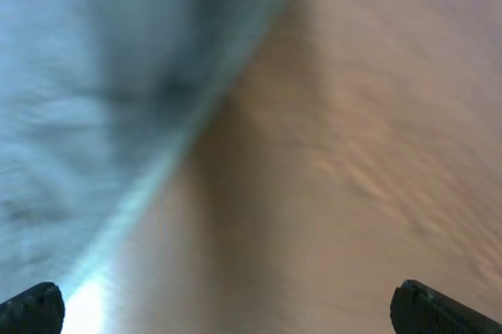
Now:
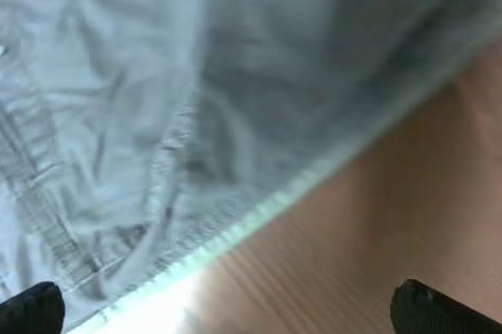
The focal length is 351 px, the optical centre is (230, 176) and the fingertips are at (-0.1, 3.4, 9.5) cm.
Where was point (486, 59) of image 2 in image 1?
[248, 75]
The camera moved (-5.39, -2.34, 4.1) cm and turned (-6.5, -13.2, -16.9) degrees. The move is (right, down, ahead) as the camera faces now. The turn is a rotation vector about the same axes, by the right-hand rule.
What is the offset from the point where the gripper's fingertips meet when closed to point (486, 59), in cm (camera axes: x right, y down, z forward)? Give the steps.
In image 1: (248, 75)
Lens distortion: small
Without the rotation = (248, 75) rotated by (6.5, 13.2, 16.9) degrees = (371, 47)
Disparity in x = 371 - 486 = -115 px
Pixels from centre = 371 - 230 = 141 px
Depth = (focal length × move right - pixels from centre × move ahead) / disparity = (351 × (-5.39) - 141 × 4.1) / (-115) = (-1891.89 - 578.1) / (-115) = -2469.99 / (-115) = 21.5 cm
Right of the camera ≈ 15.9 cm
Down from the camera ≈ -7.3 cm
Offset = (right, down, depth) - fingertips = (15.9, -7.3, 21.5) - (-0.1, 3.4, 9.5) = (16.0, -10.7, 12.0) cm
Between the fingers? no
